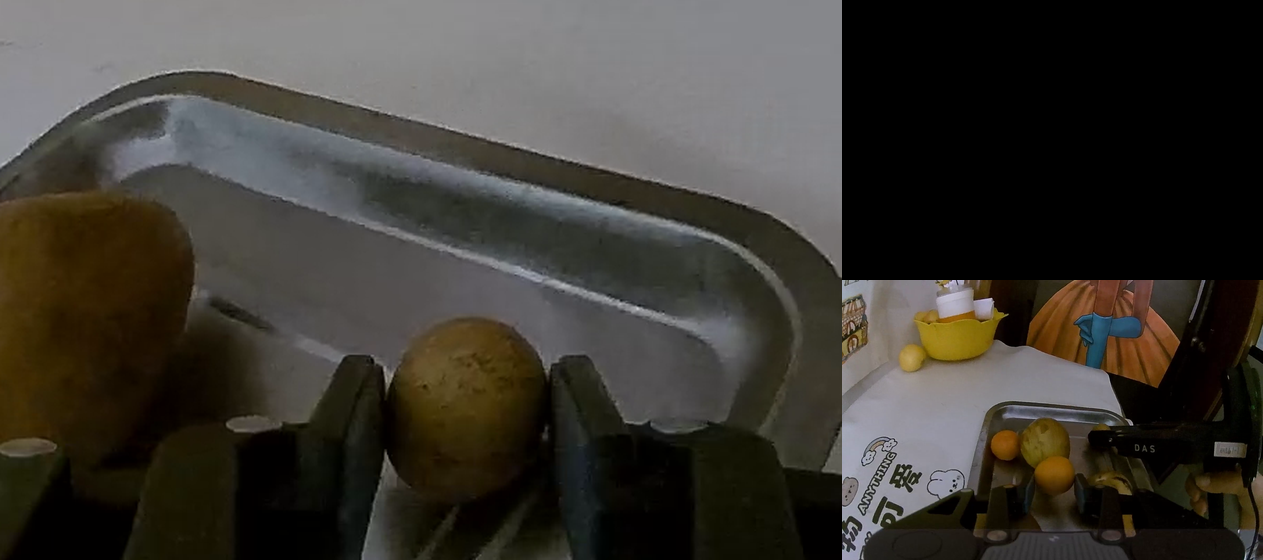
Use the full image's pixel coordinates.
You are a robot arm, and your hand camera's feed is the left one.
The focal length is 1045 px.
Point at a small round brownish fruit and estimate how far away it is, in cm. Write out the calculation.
Position in the image: (469, 411)
Edges: (466, 316), (466, 505)
Size in the image = 505 − 316 = 189 px
True size ≈ 2.6 cm
Distance from the camera = focal length × true size ÷ size in the image = 1045 × 2.6 ÷ 189 = 14.4 cm
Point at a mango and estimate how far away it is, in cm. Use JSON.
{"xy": [32, 332], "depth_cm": 15.9}
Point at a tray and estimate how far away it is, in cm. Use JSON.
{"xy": [455, 152], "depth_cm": 21.7}
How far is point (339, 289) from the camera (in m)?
0.211
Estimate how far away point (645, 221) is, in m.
0.190
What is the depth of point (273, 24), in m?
0.303
